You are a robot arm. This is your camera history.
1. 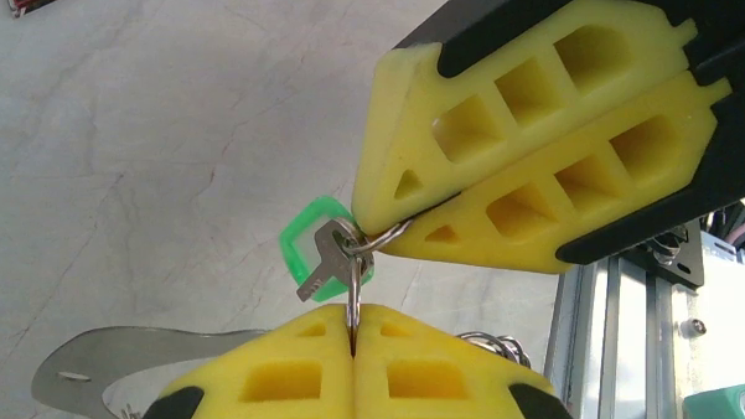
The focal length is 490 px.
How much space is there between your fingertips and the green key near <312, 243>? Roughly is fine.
2 centimeters
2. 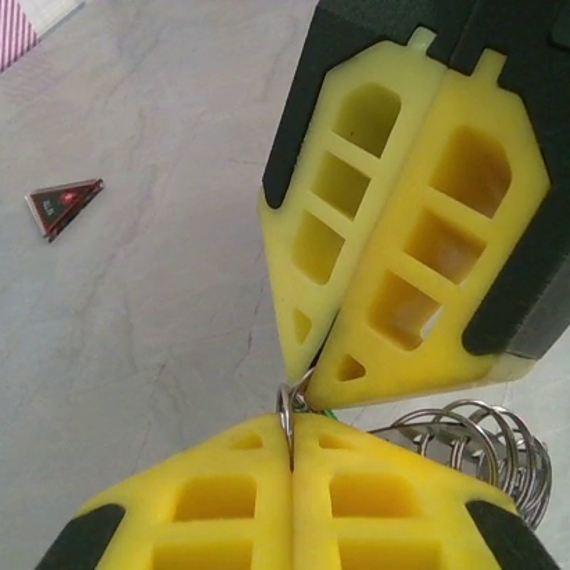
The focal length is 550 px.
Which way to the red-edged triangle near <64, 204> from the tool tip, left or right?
Left
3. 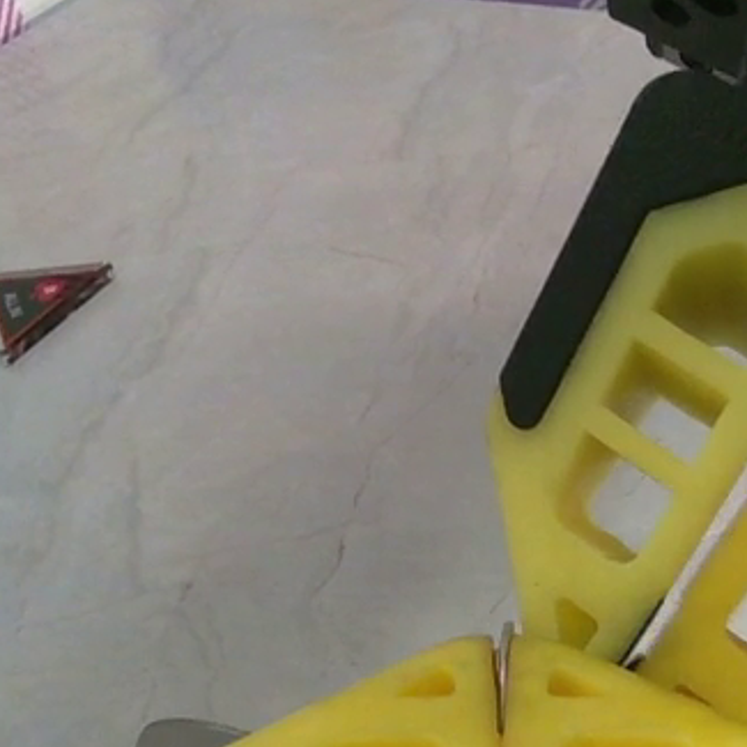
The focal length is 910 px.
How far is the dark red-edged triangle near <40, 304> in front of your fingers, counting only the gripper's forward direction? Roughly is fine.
32 centimeters
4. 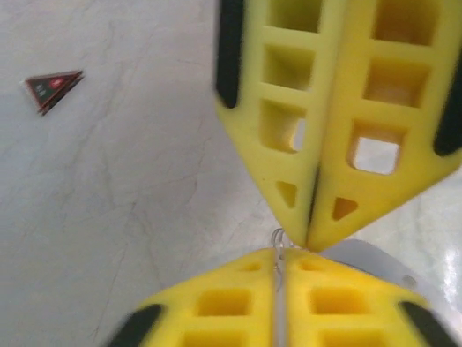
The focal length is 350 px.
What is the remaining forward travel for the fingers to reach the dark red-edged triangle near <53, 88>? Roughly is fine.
30 centimeters
